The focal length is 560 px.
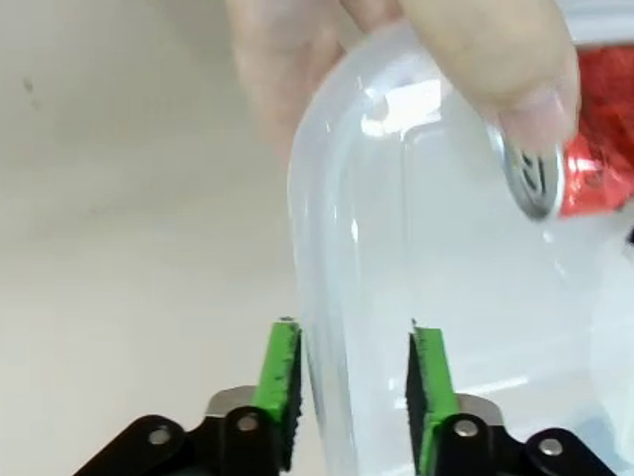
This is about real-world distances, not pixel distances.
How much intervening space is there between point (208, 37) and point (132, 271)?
164 mm

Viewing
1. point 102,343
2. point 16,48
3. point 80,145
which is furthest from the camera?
point 102,343

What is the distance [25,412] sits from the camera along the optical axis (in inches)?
16.41

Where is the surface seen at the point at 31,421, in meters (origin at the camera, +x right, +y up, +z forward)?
(-0.248, -0.160, 0.422)

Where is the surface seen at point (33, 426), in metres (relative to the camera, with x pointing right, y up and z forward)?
(-0.248, -0.165, 0.425)

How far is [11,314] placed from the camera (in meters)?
0.369

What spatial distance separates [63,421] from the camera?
0.426 metres

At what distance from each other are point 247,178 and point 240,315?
0.348ft

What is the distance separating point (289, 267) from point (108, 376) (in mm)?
172

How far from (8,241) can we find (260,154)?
0.184 meters

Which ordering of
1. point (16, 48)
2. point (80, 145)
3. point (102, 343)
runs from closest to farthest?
point (16, 48)
point (80, 145)
point (102, 343)

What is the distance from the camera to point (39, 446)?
438mm

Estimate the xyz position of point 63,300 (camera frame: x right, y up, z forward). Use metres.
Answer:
(-0.181, -0.045, 0.369)

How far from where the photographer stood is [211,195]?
349 mm

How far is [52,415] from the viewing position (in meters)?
0.421

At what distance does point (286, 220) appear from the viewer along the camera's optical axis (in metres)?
0.365

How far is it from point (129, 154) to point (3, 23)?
0.114 m

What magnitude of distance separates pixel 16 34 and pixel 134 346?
23.5cm

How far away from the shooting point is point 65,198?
1.097ft

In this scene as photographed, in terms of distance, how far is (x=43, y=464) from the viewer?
0.450m

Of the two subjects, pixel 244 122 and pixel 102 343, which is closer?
pixel 244 122

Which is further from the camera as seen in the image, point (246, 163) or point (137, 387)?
point (137, 387)

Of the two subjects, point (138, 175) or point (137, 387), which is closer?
point (138, 175)
